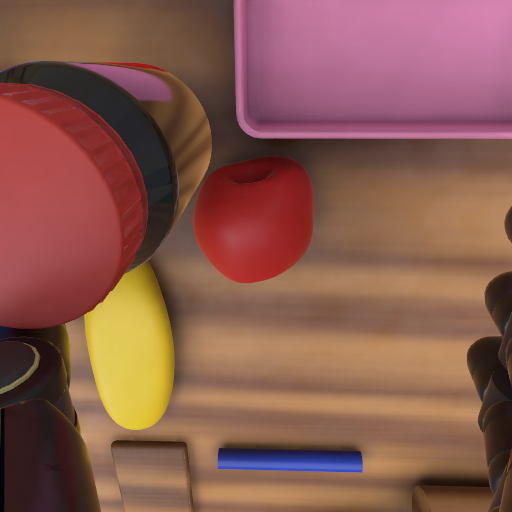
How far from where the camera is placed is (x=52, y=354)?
10.1cm

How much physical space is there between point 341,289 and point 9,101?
19.0cm

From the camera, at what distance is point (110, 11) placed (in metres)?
0.179

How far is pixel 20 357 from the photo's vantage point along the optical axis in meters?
0.095

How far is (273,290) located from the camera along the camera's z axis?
236 millimetres

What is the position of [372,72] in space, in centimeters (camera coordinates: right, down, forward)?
(5.3, -8.3, 18.3)

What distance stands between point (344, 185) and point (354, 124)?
0.114ft

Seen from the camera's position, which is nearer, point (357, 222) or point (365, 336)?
point (357, 222)

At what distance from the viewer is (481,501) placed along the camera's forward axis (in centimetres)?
27.7

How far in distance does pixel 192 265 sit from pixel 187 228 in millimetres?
23

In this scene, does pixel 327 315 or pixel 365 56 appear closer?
pixel 365 56

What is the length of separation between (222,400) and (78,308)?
0.194 m

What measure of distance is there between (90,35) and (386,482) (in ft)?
1.121

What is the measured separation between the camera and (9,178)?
87 mm

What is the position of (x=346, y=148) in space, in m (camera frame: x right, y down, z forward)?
(0.045, -0.053, 0.201)

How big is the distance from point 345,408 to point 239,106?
20.8 cm

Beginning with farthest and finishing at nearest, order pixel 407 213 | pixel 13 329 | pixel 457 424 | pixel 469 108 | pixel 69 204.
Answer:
pixel 457 424
pixel 407 213
pixel 469 108
pixel 13 329
pixel 69 204

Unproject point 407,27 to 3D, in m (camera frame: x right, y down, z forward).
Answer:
(0.066, -0.099, 0.175)

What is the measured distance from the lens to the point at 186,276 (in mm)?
234

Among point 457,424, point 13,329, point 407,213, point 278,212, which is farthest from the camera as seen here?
point 457,424

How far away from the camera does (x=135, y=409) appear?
0.810ft

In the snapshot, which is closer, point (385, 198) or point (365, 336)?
point (385, 198)

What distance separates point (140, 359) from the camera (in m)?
0.230
